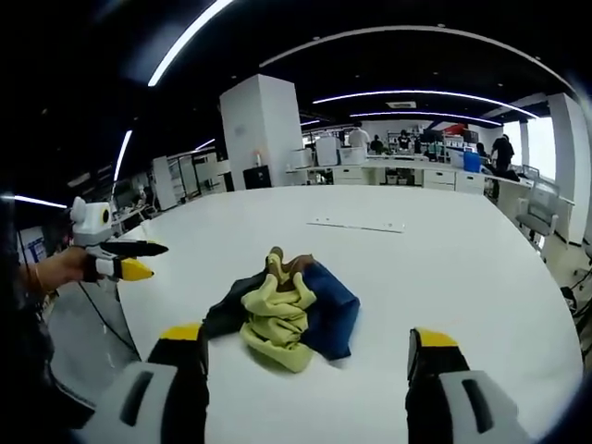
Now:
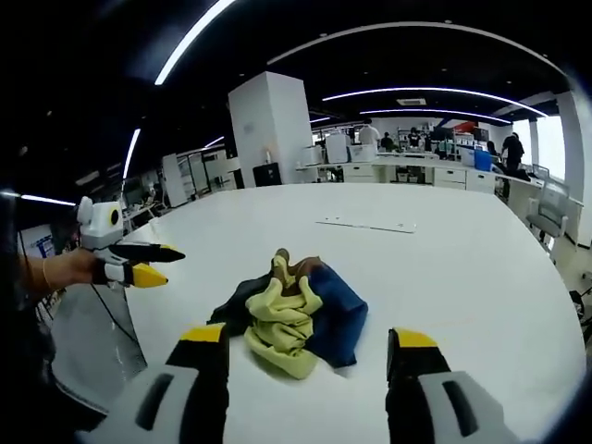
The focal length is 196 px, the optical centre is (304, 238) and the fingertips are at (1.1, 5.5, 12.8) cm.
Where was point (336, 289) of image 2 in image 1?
[329, 285]
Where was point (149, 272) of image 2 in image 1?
[136, 265]
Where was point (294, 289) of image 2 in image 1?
[288, 285]
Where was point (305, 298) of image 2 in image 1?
[300, 293]
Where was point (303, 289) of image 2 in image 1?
[298, 285]
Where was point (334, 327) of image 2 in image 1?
[326, 322]
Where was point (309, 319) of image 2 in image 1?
[303, 314]
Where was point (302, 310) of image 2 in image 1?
[297, 305]
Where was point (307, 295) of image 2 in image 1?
[301, 290]
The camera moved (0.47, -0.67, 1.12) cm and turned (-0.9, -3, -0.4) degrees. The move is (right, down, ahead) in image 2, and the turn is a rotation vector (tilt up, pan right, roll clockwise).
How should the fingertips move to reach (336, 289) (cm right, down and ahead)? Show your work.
In image 1: (329, 285)
Lens distortion: small
With the camera's turn undone = (329, 285) rotated by (0.9, 3, 0.4) degrees = (339, 282)
Parallax in y = 282 - 289 = -7 px, too small to triangulate
Depth: about 24.5 cm
Right of the camera: about 4.2 cm
Down from the camera: about 6.7 cm
Offset = (right, down, depth) - fingertips = (4.2, 6.7, 24.5) - (1.1, 5.5, 12.8) = (3.1, 1.2, 11.7) cm
Between the fingers? no
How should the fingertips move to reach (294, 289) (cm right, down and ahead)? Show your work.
In image 1: (288, 285)
Lens distortion: small
With the camera's turn undone = (288, 285) rotated by (0.9, 3, 0.4) degrees = (298, 282)
Parallax in y = 282 - 289 = -7 px, too small to triangulate
Depth: about 24.6 cm
Right of the camera: about -1.3 cm
Down from the camera: about 6.6 cm
Offset = (right, down, depth) - fingertips = (-1.3, 6.6, 24.6) - (1.1, 5.5, 12.8) = (-2.4, 1.1, 11.8) cm
Between the fingers? no
